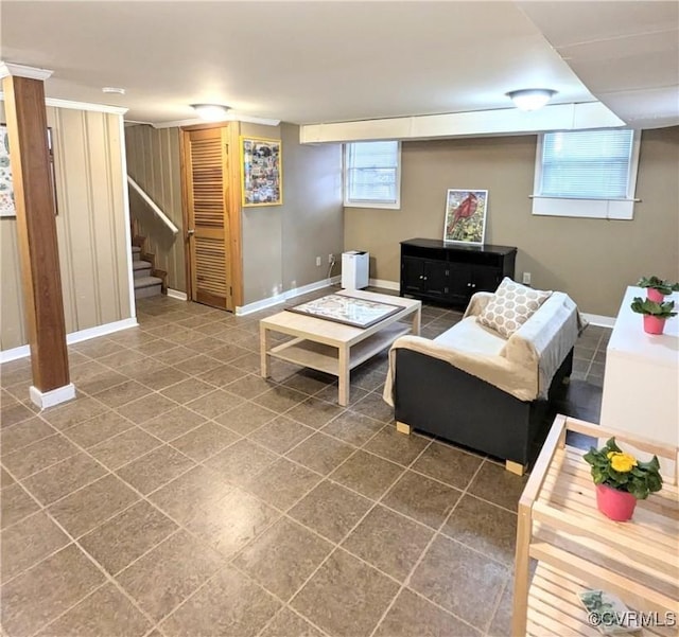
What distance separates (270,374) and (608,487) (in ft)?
9.27

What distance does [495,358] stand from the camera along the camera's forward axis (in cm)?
263

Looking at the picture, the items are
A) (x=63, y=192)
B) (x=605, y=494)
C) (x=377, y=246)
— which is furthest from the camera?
(x=377, y=246)

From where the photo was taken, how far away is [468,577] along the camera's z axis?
2.00 meters

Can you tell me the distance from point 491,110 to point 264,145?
2502mm

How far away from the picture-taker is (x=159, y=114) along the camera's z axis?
5.22 meters

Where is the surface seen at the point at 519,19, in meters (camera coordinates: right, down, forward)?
(0.78, -1.30, 2.12)

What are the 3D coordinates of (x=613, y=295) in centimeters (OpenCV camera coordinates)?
(291, -25, 519)

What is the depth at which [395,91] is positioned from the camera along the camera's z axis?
3807mm

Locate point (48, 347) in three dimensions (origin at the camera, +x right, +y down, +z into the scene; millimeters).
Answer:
(-1986, 195, 3334)

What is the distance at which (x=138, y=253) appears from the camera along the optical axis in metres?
6.82

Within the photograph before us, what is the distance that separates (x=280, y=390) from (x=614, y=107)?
3.00 metres

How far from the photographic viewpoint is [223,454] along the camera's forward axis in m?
2.88

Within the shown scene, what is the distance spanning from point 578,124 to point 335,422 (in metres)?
3.34

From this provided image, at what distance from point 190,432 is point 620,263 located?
14.9ft

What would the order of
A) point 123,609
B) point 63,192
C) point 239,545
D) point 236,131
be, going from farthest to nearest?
point 236,131 → point 63,192 → point 239,545 → point 123,609

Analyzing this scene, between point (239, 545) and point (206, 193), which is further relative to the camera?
point (206, 193)

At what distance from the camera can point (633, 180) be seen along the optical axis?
15.9 feet

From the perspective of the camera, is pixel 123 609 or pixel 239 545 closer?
pixel 123 609

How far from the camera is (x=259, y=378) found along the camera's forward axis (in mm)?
3912

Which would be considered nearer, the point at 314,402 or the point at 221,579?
the point at 221,579

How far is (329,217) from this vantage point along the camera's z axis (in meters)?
6.89

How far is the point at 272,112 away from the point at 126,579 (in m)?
4.39
